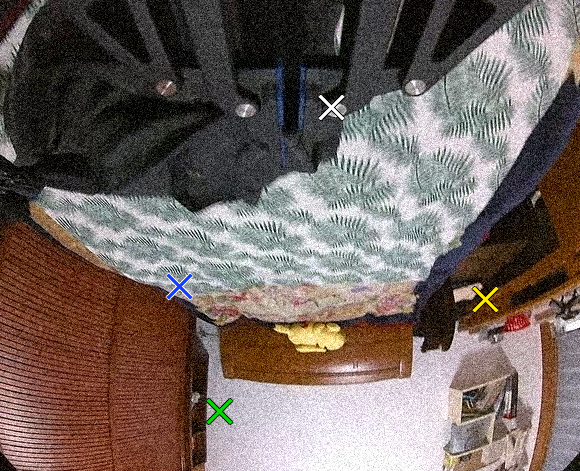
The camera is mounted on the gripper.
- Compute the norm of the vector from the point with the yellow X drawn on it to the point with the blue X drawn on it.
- 1.77 metres.
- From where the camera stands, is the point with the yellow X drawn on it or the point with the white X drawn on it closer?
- The point with the white X drawn on it.
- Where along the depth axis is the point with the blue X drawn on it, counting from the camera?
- 1.05 metres.
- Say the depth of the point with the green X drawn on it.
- 1.73 metres.
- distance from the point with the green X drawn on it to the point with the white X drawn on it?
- 2.34 metres.
